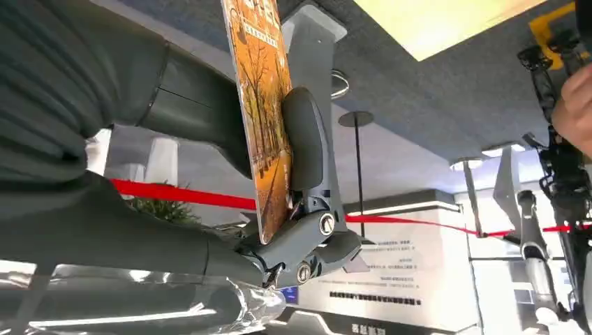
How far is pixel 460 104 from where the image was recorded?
2.27 m

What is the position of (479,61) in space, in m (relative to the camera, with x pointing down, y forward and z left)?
(-0.637, 1.764, -1.083)

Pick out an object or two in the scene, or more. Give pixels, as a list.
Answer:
- card [265, 125]

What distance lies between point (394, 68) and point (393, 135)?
1.09 metres

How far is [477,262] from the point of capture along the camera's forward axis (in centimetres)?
481.2

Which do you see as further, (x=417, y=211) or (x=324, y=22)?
(x=417, y=211)

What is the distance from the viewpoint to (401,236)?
5.09 m

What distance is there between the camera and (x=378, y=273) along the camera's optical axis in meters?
5.17

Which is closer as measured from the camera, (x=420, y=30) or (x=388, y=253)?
(x=420, y=30)

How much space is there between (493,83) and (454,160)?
181.3cm

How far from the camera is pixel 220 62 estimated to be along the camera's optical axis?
1.73m

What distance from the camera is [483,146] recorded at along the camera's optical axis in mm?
3179

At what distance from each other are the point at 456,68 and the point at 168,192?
5.778 feet

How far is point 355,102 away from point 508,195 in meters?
2.05

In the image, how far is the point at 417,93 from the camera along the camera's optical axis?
2103 millimetres

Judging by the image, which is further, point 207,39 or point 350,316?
point 350,316

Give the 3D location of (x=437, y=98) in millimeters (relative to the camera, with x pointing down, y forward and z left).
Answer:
(-517, 2169, -1019)

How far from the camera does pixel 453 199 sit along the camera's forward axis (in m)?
5.19
